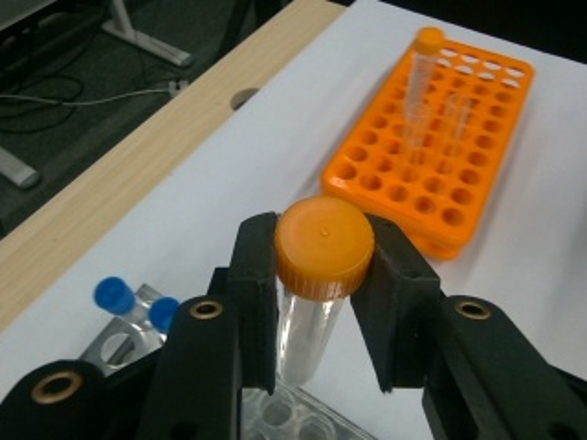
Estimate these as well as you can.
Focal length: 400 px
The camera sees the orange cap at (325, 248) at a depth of 8.6 centimetres.
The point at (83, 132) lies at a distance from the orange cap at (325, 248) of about 152.1 centimetres.
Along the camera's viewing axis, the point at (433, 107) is 37.2 centimetres out.
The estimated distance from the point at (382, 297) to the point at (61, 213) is 40.0 centimetres.
